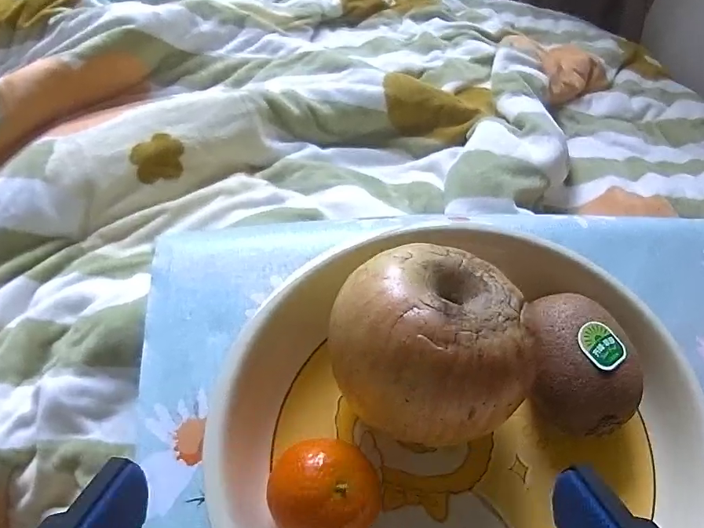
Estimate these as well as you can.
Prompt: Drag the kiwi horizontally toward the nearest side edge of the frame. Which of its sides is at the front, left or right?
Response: Right.

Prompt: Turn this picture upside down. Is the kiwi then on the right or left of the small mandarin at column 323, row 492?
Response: Left.

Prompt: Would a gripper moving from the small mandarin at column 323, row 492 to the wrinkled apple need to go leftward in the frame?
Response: No.

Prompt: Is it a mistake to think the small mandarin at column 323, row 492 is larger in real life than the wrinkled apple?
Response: Yes.

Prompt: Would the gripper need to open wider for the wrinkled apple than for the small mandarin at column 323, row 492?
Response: Yes.

